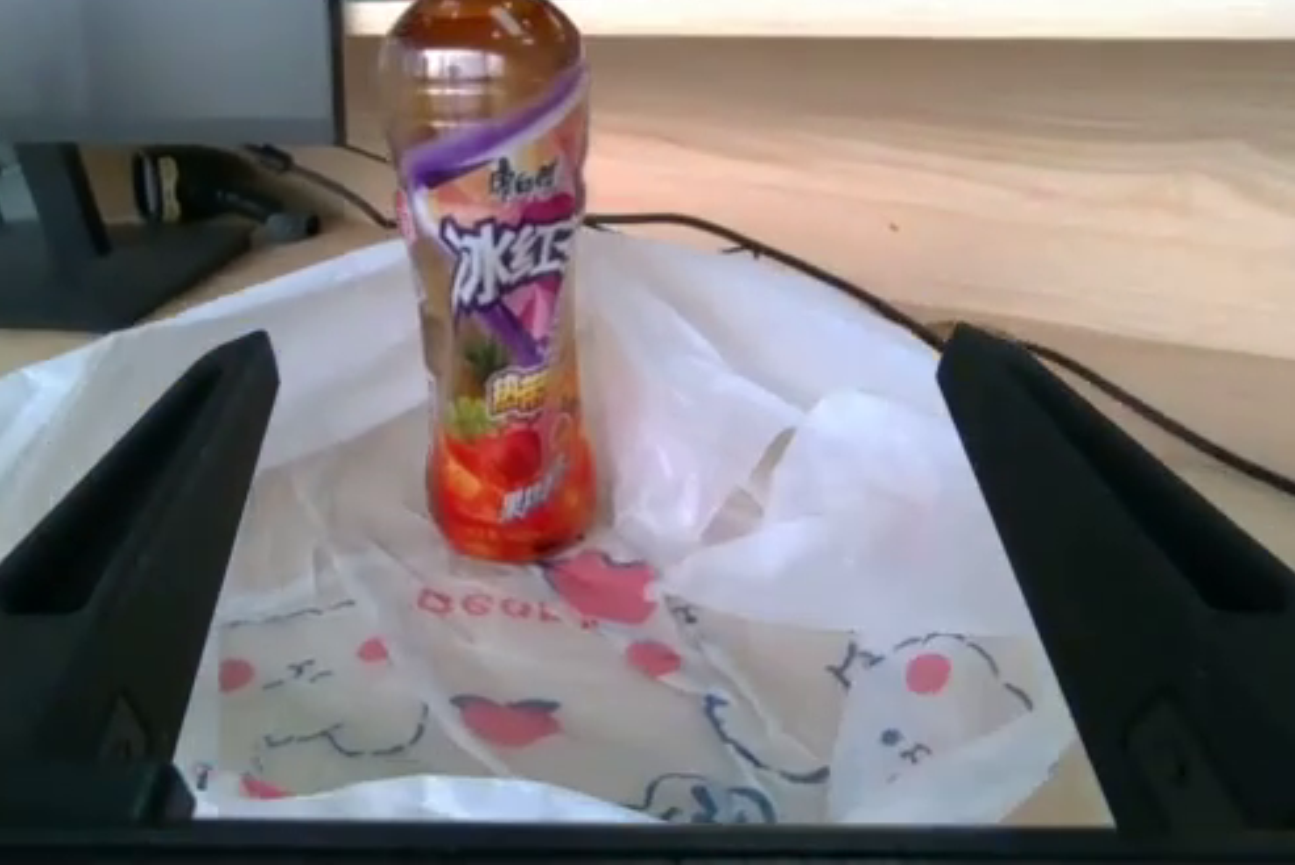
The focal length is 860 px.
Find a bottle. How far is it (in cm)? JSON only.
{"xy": [492, 261], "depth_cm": 26.2}
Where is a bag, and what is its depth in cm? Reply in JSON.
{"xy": [768, 574], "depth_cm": 28.0}
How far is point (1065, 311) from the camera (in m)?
0.475
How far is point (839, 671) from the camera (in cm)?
24.5
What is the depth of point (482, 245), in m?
0.259
